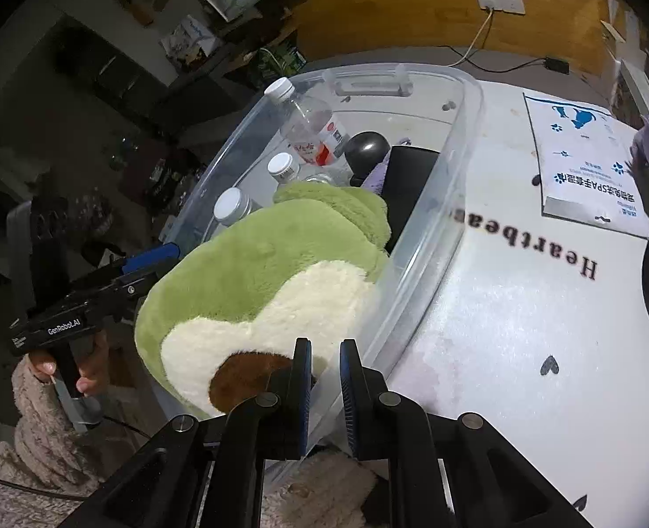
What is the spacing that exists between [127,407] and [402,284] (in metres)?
2.441

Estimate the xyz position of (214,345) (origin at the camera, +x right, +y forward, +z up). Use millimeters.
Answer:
(-58, 132, -42)

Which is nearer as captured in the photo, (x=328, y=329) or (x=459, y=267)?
(x=328, y=329)

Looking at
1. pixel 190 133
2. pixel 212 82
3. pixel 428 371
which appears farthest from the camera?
pixel 190 133

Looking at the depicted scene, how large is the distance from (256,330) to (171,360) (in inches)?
2.09

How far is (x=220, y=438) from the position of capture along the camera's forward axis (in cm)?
6.4

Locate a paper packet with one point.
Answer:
(585,159)

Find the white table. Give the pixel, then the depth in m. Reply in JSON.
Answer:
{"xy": [519, 327], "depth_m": 0.246}

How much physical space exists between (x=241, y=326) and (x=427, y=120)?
1.521 ft

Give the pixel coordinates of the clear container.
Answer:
(435, 222)

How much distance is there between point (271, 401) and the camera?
2.95 inches

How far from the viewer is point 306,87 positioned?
274 mm

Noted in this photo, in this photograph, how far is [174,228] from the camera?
0.282m

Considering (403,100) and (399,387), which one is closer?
(403,100)

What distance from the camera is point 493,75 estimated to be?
0.586 metres

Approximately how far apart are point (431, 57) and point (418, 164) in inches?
37.06

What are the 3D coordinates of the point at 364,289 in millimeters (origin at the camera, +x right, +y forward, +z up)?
(23, 157, -15)

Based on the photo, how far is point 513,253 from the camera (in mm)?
278

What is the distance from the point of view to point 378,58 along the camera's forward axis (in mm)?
888

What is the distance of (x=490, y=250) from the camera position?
296 millimetres
